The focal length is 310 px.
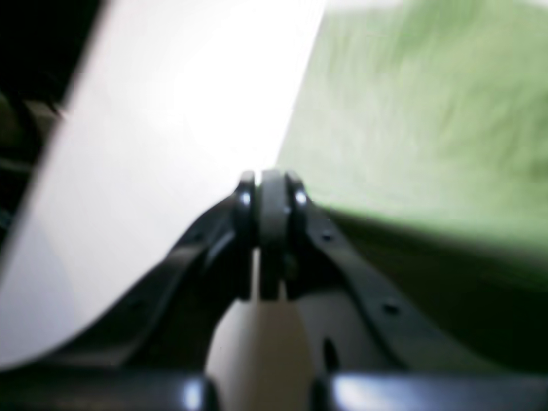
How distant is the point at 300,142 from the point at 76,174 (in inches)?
9.78

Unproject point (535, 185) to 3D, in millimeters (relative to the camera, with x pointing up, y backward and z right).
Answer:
(19, -306, 252)

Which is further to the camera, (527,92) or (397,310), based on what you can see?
(527,92)

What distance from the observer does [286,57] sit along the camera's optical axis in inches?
14.74

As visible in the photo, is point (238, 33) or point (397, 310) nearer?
point (397, 310)

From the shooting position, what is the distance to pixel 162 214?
1.024 feet

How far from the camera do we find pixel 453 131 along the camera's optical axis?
1.078ft

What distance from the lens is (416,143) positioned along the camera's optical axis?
0.325m

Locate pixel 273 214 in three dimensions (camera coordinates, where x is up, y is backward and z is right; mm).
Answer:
(-3, -100, 0)

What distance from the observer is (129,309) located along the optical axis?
0.196 feet

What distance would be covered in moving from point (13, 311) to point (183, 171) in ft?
0.696

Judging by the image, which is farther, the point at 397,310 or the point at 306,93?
the point at 306,93

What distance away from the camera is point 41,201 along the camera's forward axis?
32.5 centimetres

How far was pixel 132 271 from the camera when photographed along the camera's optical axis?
0.963 feet

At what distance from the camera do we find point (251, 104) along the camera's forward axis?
353 millimetres

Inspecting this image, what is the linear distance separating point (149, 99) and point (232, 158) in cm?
13.3

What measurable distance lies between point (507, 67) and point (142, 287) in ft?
1.438

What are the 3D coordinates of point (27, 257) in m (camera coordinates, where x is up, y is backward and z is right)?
(-0.053, -0.305, -0.251)

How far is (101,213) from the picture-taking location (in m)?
0.317

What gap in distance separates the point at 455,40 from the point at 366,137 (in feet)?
0.563

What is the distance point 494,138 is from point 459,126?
0.035 metres
